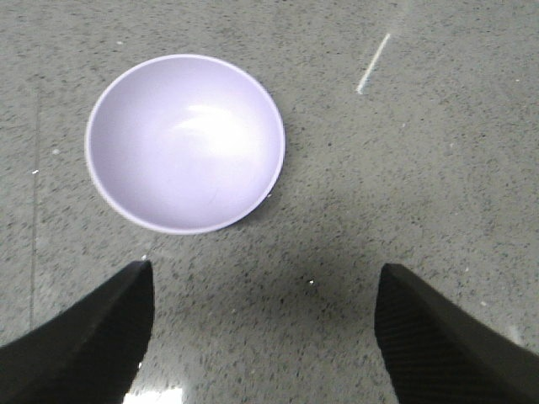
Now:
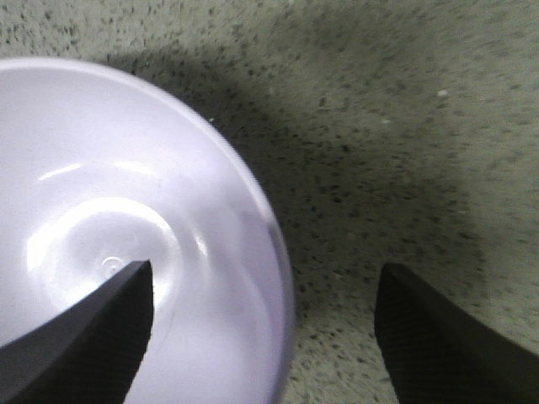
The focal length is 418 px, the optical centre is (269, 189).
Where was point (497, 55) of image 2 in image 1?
[366, 99]
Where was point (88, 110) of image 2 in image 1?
[202, 83]
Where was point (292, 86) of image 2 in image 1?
[278, 100]
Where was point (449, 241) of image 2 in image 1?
[347, 171]
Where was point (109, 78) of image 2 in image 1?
[221, 65]
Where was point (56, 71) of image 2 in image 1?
[201, 61]
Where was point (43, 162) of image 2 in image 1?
[172, 106]
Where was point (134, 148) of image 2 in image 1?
[213, 106]
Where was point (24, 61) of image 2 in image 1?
[190, 56]
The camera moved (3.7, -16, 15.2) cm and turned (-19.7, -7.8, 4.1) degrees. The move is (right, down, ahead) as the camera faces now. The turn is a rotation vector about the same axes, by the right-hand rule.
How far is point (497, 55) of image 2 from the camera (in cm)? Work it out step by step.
In image 1: (366, 99)
Lens distortion: small
Corrected for the turn = (366, 99) rotated by (19.7, 7.8, -4.1) degrees = (436, -91)
Shift in y = -91 - 55 = -146 px
Pixels from centre = -91 - 189 = -280 px
Depth = (focal length * move down - pixels from centre * move ahead) / shift = (418 * (-16) - (-280) * 15.2) / (-146) = (-6688 - (-4256)) / (-146) = -2432 / (-146) = 16.7 cm
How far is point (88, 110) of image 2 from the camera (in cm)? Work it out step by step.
In image 1: (202, 83)
Lens distortion: small
Corrected for the turn = (202, 83) rotated by (19.7, 7.8, -4.1) degrees = (240, -85)
Shift in y = -85 - 110 = -195 px
Pixels from centre = -85 - 189 = -274 px
Depth = (focal length * move down - pixels from centre * move ahead) / shift = (418 * (-16) - (-274) * 15.2) / (-195) = (-6688 - (-4164.8)) / (-195) = -2523.2 / (-195) = 12.9 cm
